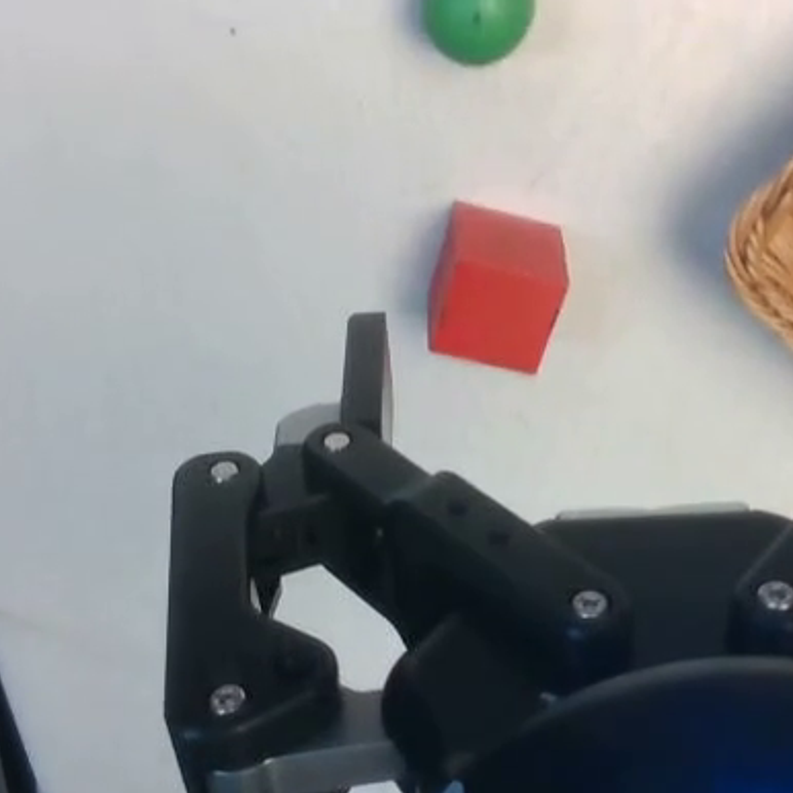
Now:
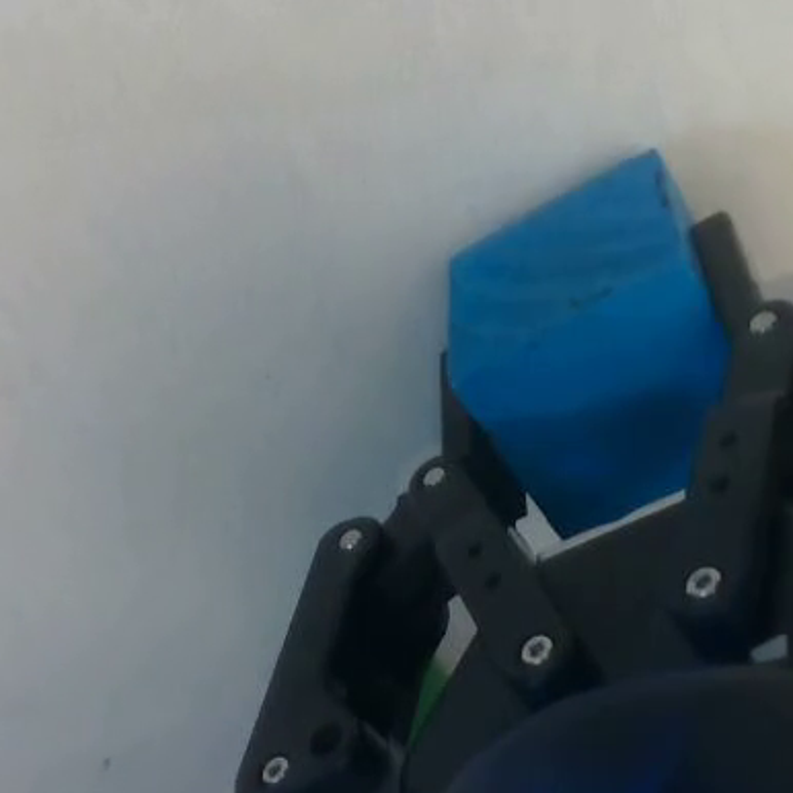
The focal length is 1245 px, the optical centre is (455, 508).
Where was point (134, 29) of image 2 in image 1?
out of view
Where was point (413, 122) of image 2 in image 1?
out of view
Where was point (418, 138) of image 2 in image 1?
out of view
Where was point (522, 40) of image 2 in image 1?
out of view
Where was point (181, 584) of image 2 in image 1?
out of view
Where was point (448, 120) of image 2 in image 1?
out of view
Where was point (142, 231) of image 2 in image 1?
out of view
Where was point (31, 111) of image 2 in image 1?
out of view
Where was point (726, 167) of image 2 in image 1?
out of view
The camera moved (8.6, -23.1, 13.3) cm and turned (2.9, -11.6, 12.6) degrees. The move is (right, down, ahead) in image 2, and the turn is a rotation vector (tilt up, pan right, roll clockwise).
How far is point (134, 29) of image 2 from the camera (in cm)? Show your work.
Match in image 1: out of view, so can't triangulate
Depth ≈ 24.9 cm
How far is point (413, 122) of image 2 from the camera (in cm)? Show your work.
Match in image 1: out of view, so can't triangulate
Depth ≈ 26.0 cm
